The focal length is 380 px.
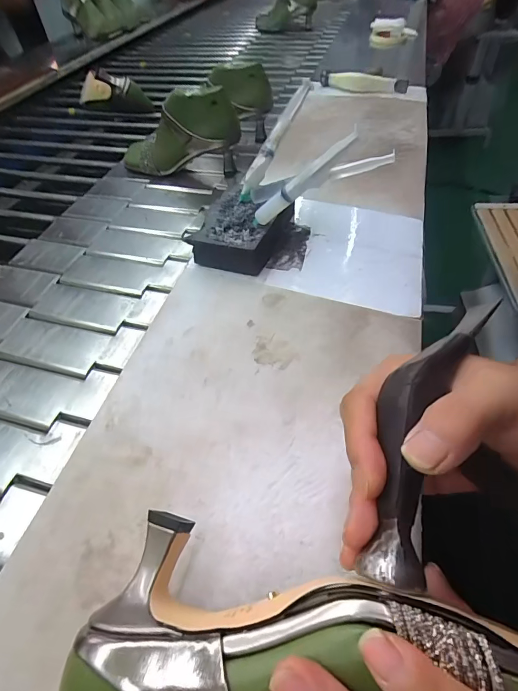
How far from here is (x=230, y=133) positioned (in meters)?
0.642

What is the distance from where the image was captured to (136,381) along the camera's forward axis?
1.061ft

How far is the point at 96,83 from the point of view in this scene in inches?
34.08

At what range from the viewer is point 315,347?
13.43 inches

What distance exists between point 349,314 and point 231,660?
11.01 inches

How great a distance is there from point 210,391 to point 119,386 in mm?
79

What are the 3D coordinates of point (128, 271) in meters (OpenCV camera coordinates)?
(-0.177, -0.100, 0.516)

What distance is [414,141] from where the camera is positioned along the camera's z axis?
0.608 metres

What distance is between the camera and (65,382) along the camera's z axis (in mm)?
399

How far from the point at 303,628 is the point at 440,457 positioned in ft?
0.298

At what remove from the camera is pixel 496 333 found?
3.694ft

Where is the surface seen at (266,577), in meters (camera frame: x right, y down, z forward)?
(0.004, 0.141, 0.231)

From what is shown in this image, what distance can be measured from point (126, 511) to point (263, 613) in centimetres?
12.9

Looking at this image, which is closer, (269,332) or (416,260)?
(269,332)

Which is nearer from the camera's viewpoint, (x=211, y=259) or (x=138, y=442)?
(x=138, y=442)

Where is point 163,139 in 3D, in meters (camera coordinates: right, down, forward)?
(-0.160, -0.342, 0.634)

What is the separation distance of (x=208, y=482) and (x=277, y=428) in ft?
0.211

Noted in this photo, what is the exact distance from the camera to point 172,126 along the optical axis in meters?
0.614

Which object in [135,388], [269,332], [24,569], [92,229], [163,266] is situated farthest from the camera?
[92,229]

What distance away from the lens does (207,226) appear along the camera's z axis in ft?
1.350

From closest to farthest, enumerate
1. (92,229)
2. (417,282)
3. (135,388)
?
(135,388) < (417,282) < (92,229)

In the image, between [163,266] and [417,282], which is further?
[163,266]

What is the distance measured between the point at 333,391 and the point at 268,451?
0.073m
